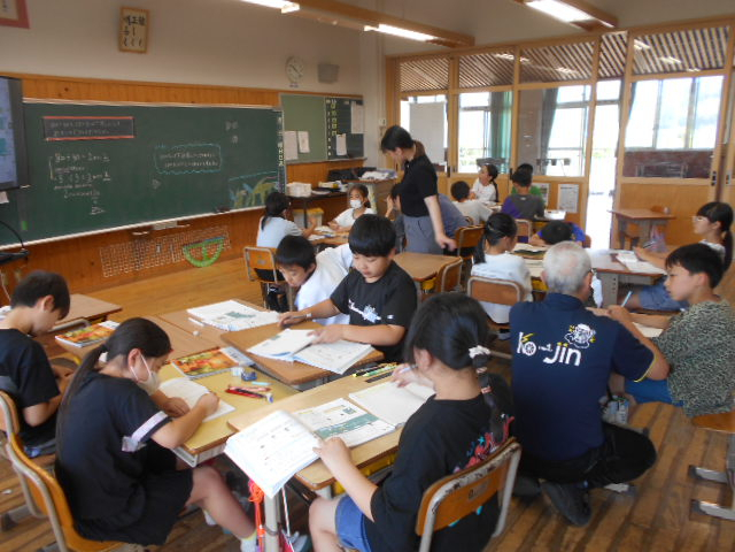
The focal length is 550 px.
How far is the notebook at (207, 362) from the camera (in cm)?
207.1
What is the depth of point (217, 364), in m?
2.064
